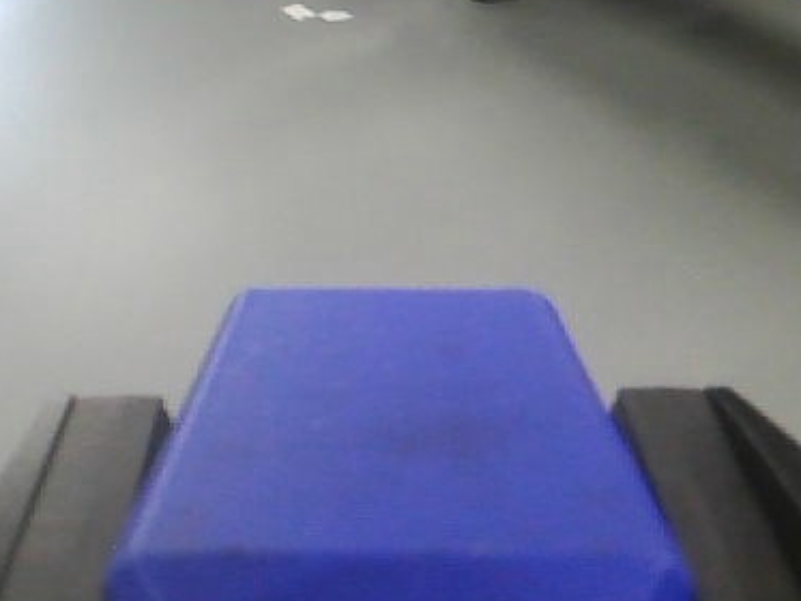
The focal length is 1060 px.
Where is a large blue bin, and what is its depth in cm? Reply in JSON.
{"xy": [398, 522], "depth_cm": 9.1}
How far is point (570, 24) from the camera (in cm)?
232.6
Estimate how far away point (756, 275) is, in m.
1.683
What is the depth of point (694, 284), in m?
1.658
